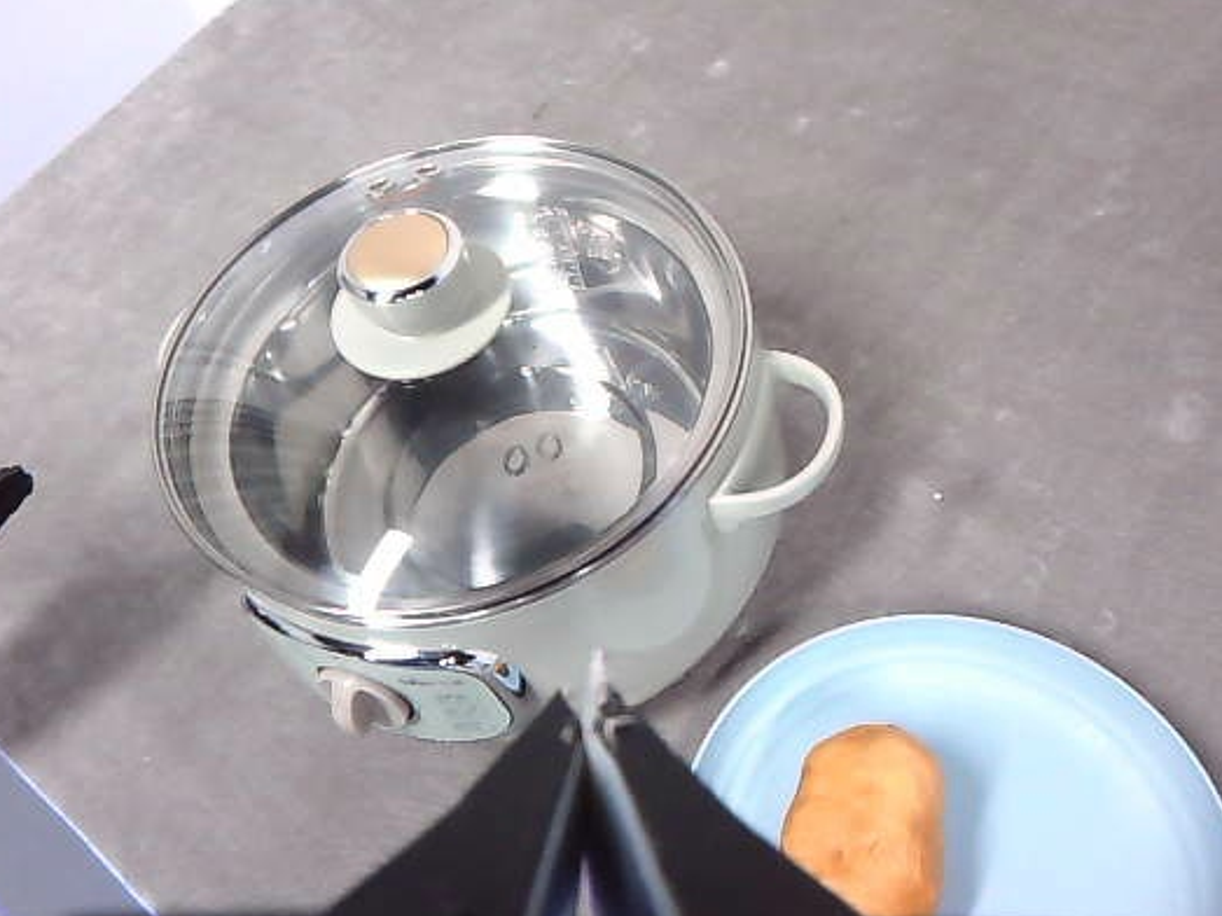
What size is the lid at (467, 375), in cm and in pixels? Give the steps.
Actual span ≈ 24.0 cm
Edge pixels: (162, 473), (743, 287)
Apparent span = √((743 - 162)² + (473 - 287)²) = 610 px
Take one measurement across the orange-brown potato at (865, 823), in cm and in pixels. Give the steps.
Actual span ≈ 5.4 cm
Edge pixels: (786, 823), (942, 823)
Apparent span = 942 - 786 = 156 px
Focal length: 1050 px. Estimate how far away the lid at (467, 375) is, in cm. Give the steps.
Depth = focal length · actual span / apparent span = 1050 · 24.0 / 610 = 41.3 cm
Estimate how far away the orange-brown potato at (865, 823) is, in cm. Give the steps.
Depth = focal length · actual span / apparent span = 1050 · 5.4 / 156 = 36.3 cm
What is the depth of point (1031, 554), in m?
0.47
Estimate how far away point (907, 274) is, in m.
0.56
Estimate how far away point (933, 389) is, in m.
0.52
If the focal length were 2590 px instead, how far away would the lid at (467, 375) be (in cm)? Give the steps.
Depth = focal length · actual span / apparent span = 2590 · 24.0 / 610 = 101.9 cm
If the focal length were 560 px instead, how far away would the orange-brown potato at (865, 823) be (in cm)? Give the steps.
Depth = focal length · actual span / apparent span = 560 · 5.4 / 156 = 19.4 cm
